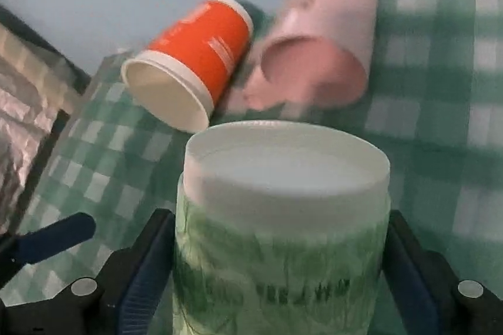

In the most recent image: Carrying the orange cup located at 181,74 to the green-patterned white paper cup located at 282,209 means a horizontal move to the right in the frame.
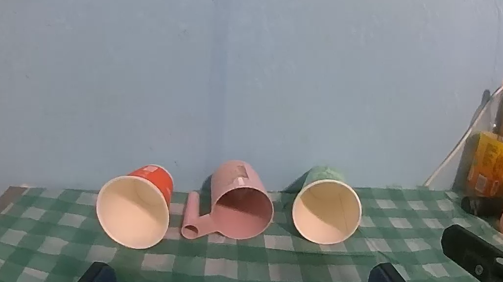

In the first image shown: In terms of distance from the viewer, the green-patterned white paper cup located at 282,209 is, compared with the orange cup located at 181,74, closer.
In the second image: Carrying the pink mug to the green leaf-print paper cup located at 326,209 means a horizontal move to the right in the frame.
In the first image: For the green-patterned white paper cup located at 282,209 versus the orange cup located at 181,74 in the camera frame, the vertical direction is down.
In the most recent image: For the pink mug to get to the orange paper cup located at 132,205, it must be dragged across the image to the left.
